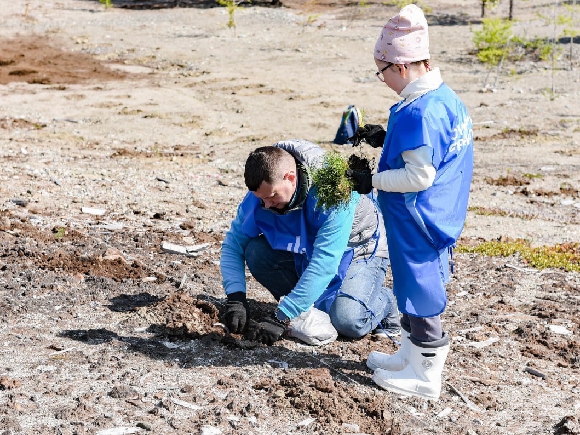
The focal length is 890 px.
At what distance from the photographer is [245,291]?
454cm

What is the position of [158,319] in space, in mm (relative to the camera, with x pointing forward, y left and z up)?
(4797, 702, -543)

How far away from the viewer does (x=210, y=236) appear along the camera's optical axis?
265 inches

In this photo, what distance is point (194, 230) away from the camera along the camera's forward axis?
6925mm

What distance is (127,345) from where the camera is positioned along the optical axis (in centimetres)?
446

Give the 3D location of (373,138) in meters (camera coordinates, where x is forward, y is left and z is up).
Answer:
(3.98, -0.37, 0.35)

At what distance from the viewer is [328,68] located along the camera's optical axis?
14534 millimetres

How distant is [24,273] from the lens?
544cm

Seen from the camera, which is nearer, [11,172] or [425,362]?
[425,362]

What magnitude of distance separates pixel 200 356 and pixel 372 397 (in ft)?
2.95

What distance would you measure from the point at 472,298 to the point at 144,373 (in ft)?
8.34

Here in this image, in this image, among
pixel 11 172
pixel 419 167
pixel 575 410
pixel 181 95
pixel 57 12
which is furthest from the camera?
pixel 57 12

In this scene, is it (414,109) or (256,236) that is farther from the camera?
(256,236)

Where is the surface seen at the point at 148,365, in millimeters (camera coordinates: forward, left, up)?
(4229, 665, -697)

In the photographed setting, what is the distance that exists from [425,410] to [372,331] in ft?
2.85

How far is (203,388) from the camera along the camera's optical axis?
403 centimetres

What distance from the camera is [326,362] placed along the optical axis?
4460 mm

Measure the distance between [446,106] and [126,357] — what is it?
193 centimetres

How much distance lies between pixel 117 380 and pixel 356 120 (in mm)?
1804

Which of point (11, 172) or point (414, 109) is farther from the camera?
point (11, 172)

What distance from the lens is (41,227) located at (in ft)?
21.5

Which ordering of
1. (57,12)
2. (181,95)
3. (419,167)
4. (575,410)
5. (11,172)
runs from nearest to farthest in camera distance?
(419,167), (575,410), (11,172), (181,95), (57,12)

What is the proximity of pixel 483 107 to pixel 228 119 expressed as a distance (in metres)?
3.72
